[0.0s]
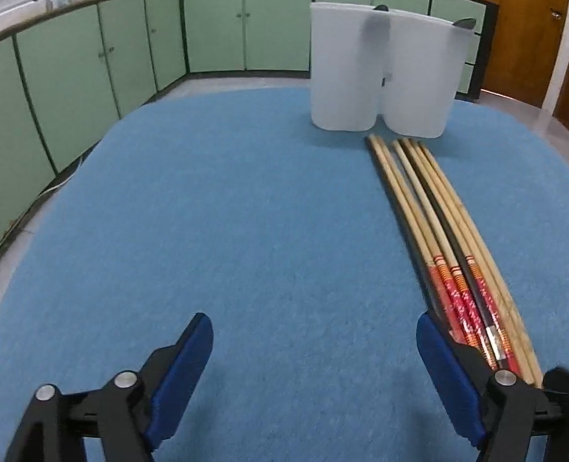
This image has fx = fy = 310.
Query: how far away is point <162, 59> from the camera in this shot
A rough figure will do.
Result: 67 in.
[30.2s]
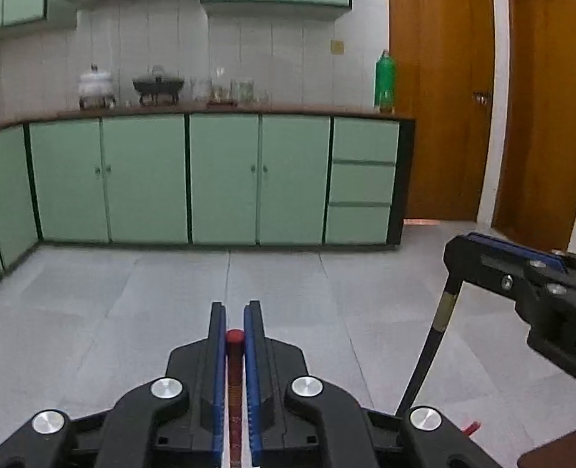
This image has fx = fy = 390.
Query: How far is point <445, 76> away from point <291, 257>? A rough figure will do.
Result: 65 in.
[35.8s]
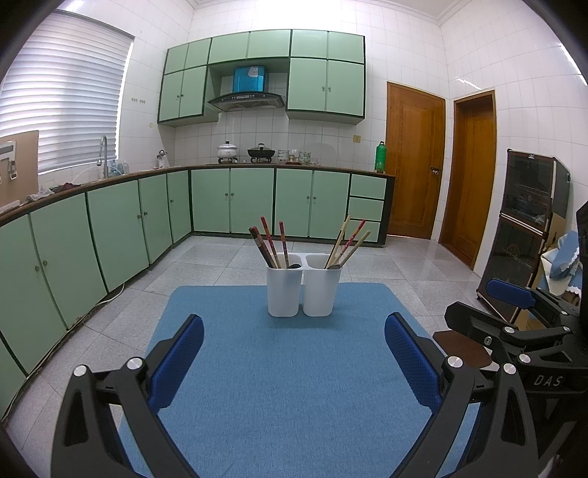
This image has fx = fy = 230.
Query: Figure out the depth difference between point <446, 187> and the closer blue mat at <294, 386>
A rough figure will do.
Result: 82 in.
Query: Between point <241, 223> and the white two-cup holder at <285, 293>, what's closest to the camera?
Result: The white two-cup holder at <285, 293>.
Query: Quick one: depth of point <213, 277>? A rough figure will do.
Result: 62 in.
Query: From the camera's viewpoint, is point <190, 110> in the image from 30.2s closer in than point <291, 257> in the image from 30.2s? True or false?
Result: True.
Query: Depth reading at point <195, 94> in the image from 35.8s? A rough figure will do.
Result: 73 in.
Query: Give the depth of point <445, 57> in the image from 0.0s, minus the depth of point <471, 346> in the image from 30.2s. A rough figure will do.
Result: -46 in.
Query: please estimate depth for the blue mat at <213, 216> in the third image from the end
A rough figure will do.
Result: 8 in.
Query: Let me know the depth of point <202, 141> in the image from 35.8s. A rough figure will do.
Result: 97 in.
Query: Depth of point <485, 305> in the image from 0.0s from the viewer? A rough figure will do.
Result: 6 in.
